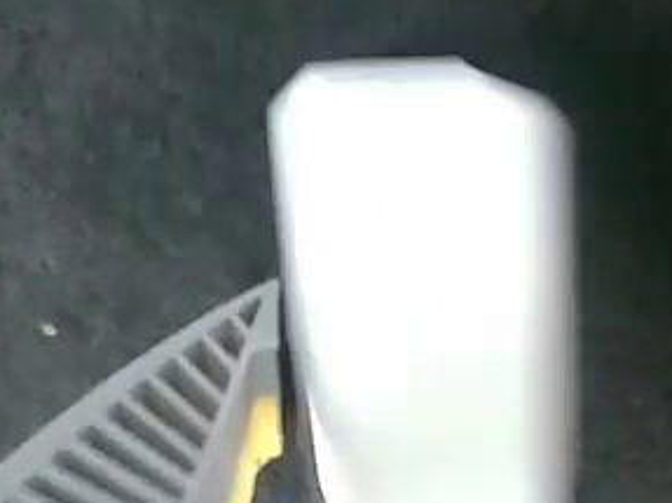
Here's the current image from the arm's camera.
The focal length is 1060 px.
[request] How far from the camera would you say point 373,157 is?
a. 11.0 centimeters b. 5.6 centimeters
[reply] a
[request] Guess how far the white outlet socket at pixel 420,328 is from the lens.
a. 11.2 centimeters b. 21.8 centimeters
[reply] a
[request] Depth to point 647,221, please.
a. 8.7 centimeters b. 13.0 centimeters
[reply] b
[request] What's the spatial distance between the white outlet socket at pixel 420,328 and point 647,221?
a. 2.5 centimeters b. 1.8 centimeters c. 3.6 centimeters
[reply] c
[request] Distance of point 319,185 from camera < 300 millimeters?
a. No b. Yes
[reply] b
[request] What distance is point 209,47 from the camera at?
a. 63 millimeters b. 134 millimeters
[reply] b
